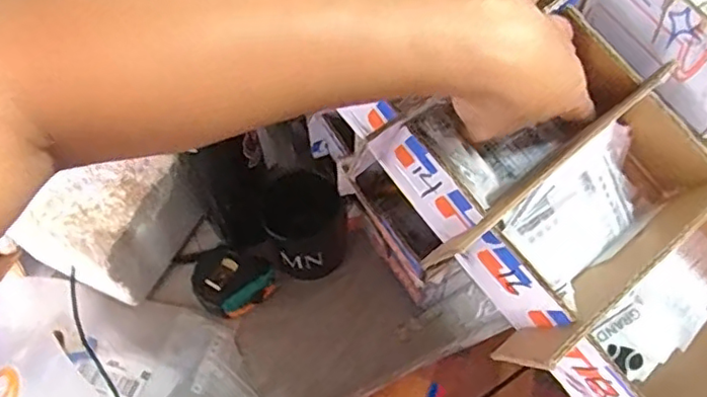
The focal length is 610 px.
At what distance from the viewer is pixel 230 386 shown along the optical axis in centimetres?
61.8

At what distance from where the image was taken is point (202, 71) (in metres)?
0.247

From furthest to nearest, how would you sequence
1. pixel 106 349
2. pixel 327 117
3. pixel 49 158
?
pixel 106 349 → pixel 327 117 → pixel 49 158

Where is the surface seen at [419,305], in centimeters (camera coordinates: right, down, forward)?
(6.8, 11.0, 62.3)

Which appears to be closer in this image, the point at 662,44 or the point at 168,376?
the point at 662,44

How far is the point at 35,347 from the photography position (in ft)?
2.068

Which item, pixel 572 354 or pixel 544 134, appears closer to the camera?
pixel 572 354

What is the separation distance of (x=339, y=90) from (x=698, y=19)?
266 mm

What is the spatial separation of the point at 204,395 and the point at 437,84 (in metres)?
0.447

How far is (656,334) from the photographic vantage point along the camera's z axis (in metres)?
0.406

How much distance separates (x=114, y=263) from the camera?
22.93 inches

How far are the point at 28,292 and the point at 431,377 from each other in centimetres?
91.1

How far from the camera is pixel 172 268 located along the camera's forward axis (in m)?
0.692

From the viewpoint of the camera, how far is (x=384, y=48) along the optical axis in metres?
0.274

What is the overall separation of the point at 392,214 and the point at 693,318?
28.1cm

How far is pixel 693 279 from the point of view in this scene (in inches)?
16.53

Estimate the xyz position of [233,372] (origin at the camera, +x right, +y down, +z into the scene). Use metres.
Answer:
(-0.124, 0.179, 0.628)

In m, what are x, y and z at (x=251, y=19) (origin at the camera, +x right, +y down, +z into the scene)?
(-0.043, -0.075, 0.255)

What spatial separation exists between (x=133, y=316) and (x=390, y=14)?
521 millimetres

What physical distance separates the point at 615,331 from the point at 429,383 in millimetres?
1002

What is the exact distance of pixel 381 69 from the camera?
27.7 centimetres

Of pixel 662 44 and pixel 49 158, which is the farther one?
pixel 662 44

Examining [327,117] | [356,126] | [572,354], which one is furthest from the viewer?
[327,117]
